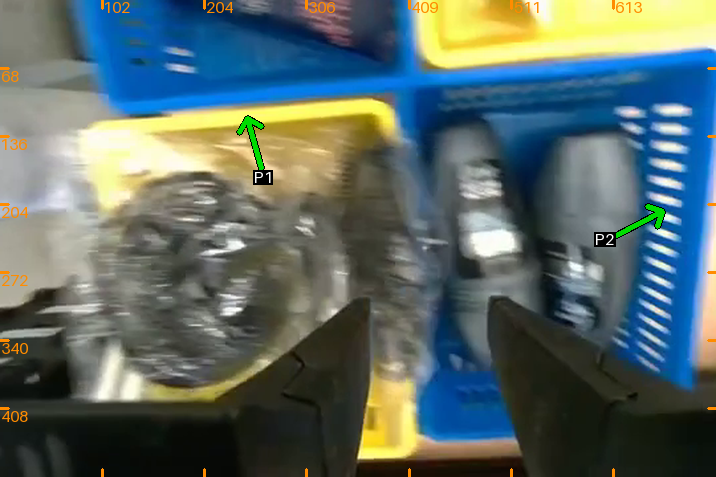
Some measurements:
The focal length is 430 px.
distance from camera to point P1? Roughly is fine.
6 in
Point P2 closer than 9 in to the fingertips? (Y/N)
Y
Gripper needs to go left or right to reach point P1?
left
